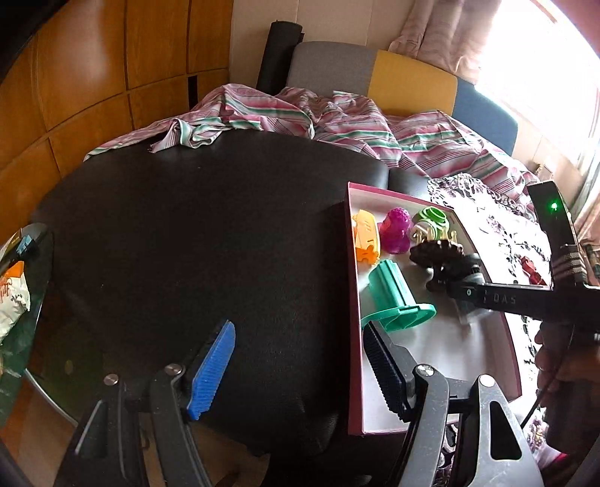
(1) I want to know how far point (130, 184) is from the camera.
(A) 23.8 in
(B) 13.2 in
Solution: B
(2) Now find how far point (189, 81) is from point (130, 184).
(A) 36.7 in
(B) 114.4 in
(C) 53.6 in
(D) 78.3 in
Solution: A
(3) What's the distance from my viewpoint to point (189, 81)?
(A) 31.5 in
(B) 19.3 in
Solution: A
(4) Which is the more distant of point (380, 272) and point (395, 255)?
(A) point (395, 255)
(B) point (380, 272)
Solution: A
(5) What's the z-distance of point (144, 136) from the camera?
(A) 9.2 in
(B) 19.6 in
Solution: B
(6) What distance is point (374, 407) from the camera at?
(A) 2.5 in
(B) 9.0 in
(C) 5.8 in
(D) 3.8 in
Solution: C
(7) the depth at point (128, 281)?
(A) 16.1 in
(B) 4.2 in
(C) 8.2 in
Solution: C
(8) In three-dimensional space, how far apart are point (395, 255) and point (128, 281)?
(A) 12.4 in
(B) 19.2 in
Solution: A
